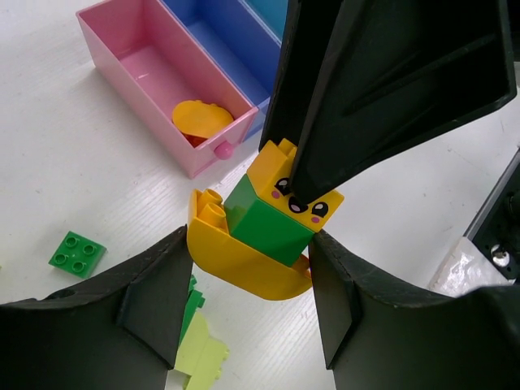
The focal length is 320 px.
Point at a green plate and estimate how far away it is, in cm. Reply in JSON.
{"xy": [77, 253], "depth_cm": 27.3}
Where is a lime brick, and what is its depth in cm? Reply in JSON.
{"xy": [199, 357], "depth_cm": 26.6}
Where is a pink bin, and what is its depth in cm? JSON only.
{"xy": [106, 49], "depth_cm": 27.4}
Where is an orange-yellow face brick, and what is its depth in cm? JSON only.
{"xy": [313, 207], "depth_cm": 12.8}
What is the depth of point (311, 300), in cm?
33.7
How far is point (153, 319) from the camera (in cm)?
9.6
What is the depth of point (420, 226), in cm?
40.2
